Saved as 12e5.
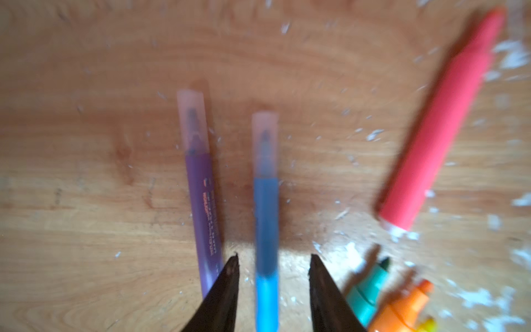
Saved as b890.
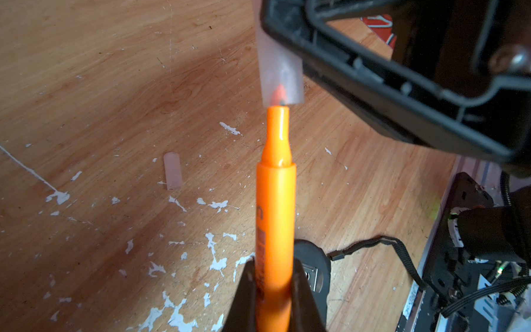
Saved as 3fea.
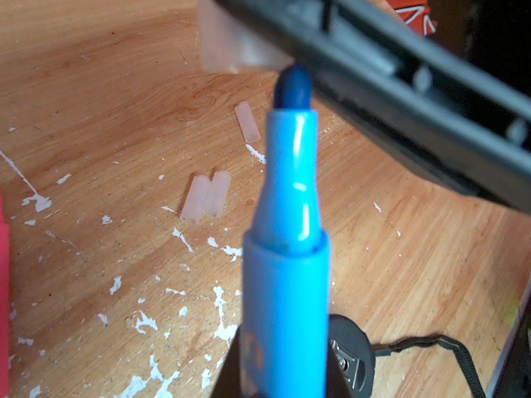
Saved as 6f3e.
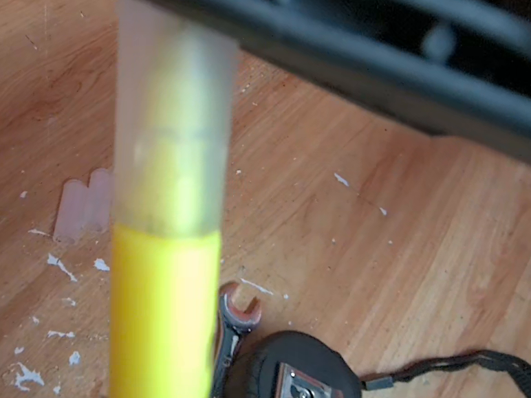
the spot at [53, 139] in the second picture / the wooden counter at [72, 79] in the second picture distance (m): 0.069
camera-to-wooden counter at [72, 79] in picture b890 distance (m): 0.225
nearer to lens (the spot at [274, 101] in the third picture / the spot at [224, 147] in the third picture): spot at [274, 101] in the third picture
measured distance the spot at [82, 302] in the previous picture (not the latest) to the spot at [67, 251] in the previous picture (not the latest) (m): 0.034
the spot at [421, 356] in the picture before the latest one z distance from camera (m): 0.292
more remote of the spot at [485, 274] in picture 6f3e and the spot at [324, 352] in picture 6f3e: spot at [485, 274] in picture 6f3e
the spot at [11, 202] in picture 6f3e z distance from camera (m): 0.261
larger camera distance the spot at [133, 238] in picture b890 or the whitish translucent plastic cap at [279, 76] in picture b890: spot at [133, 238] in picture b890
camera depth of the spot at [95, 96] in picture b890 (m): 0.226
